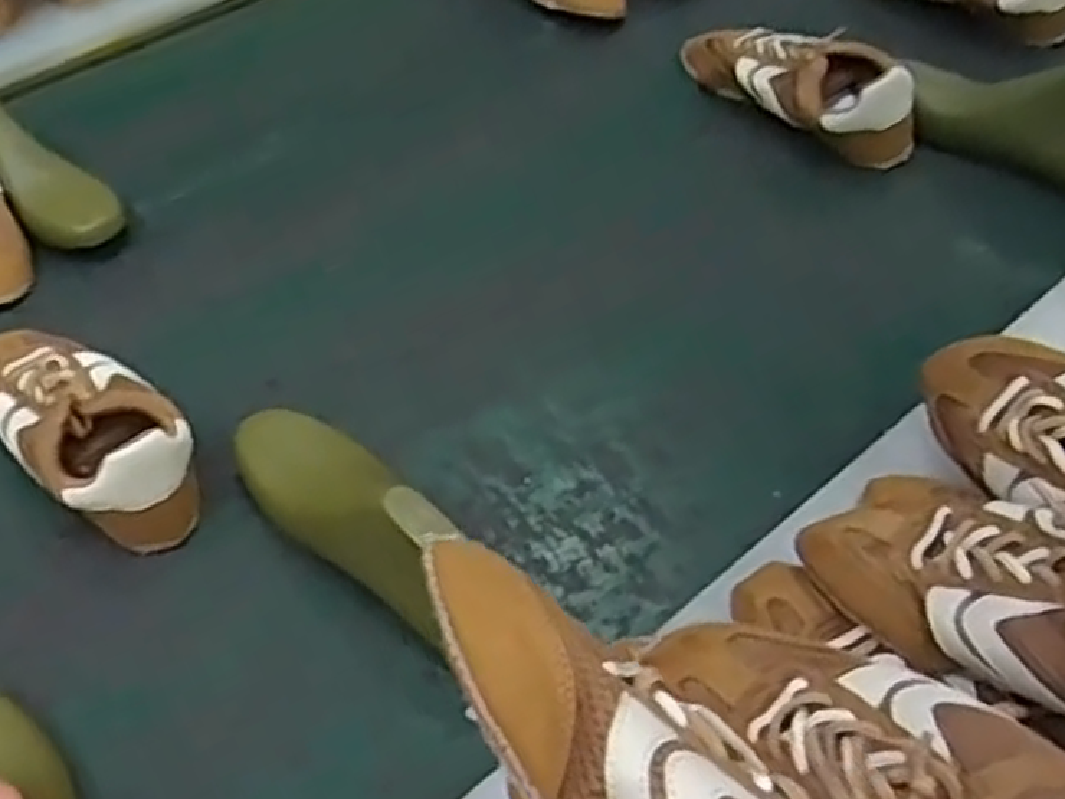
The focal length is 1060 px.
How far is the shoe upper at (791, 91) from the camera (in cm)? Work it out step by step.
Edges: (690, 39), (913, 153)
Real size ≈ 23.3 cm
Apparent size = √((913 − 690)² + (153 − 39)²) = 250 px
Depth = focal length × real size / apparent size = 1060 × 23.3 / 250 = 98.8 cm
